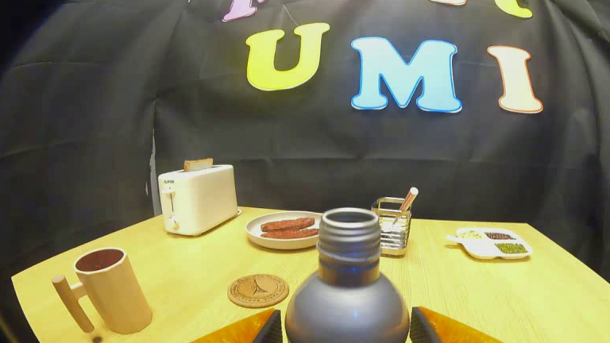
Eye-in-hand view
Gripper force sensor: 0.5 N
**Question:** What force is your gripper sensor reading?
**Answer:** 0.5 N.

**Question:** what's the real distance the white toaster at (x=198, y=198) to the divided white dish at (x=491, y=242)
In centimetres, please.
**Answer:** 66 cm

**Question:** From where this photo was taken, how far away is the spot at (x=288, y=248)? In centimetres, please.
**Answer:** 47 cm

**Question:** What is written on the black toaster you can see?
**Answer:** The toaster is white, not black, and I can't make out its writing.

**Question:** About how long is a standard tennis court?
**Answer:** A standard tennis court is about 23.8 metres long.

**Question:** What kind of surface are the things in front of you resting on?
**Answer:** A light wooden table.

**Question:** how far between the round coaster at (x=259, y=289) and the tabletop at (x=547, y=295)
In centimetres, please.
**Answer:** 43 cm

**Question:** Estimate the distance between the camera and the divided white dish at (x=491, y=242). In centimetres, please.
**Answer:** 40 cm

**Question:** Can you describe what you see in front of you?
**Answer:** I see a light wooden table set up with breakfast things, including a toaster, a mug, a plate of sausages and a divided dish of small items. A grey bottle is close to me, near a round coaster and a small wire basket. Behind the table hangs a dark cloth with colourful letters on it.

